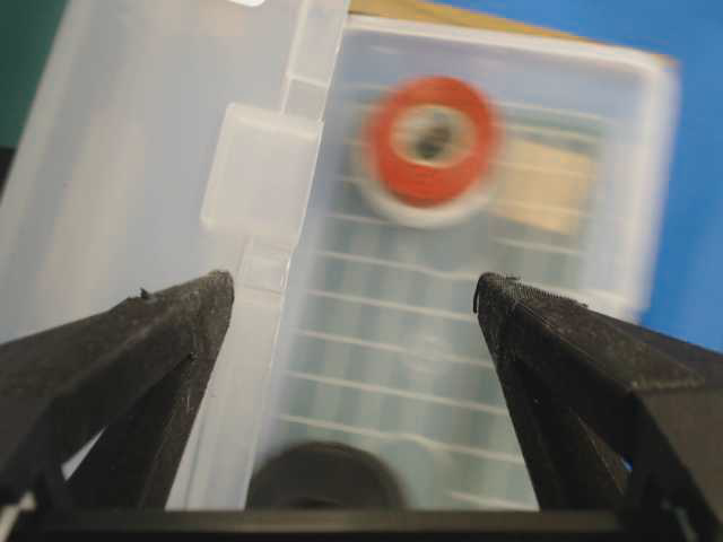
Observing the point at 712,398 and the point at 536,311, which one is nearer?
the point at 712,398

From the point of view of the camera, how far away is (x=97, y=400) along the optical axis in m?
0.100

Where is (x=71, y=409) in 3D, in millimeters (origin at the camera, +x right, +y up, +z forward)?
(-36, -19, 93)

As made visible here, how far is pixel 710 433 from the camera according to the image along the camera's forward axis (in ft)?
0.288

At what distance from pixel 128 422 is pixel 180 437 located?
0.010 metres

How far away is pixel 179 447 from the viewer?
136mm

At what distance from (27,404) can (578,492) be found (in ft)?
0.290

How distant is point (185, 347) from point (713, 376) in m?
0.090

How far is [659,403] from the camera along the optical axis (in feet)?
0.296

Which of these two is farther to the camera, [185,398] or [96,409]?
[185,398]

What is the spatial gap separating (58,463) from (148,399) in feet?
0.149

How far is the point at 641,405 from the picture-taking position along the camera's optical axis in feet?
0.296

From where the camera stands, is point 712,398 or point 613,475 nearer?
point 712,398

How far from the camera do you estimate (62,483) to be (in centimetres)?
9.2

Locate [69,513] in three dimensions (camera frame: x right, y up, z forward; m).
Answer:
(-0.037, -0.032, 0.094)

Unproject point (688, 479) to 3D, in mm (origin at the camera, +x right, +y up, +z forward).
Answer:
(41, -26, 87)

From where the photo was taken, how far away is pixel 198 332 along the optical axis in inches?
5.64

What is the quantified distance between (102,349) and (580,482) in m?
0.083

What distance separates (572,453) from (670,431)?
0.140ft

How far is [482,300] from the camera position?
0.165 metres

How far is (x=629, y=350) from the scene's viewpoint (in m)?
0.109
